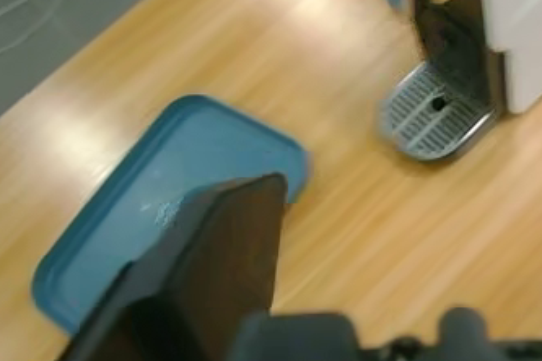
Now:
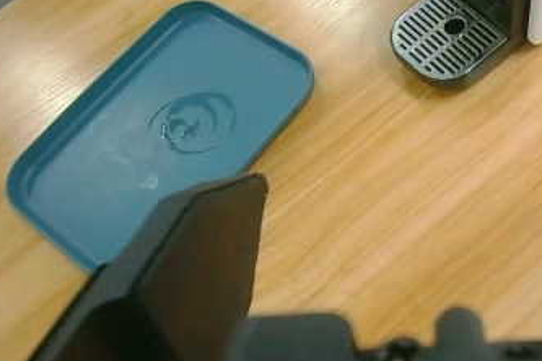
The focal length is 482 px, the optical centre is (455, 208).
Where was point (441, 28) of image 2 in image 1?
[426, 107]
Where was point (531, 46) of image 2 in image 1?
[513, 115]
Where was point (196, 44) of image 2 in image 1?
[195, 136]
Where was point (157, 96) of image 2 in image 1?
[162, 192]
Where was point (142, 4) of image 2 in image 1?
[141, 98]
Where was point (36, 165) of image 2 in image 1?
[55, 269]
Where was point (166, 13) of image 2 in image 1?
[165, 109]
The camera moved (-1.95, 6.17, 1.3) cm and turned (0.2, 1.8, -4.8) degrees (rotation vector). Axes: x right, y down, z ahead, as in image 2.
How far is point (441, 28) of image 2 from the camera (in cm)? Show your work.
Match in image 1: (426, 107)
Lens distortion: small
Corrected for the turn = (426, 107) rotated by (-0.2, -1.8, 4.8) degrees = (419, 106)
Parallax in y = 106 - 28 = 78 px
Pixels from centre = 106 - 208 = -102 px
Depth = (focal length * move down - pixels from centre * move ahead) / parallax = (482 * 6.17 - (-102) * 1.3) / 78 = (2973.94 - (-132.6)) / 78 = 3106.54 / 78 = 39.8 cm
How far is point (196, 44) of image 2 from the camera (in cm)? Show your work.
Match in image 1: (195, 136)
Lens distortion: small
Corrected for the turn = (195, 136) rotated by (-0.2, -1.8, 4.8) degrees = (182, 114)
Parallax in y = 114 - 44 = 70 px
Pixels from centre = 114 - 208 = -94 px
Depth = (focal length * move down - pixels from centre * move ahead) / parallax = (482 * 6.17 - (-94) * 1.3) / 70 = (2973.94 - (-122.2)) / 70 = 3096.14 / 70 = 44.2 cm
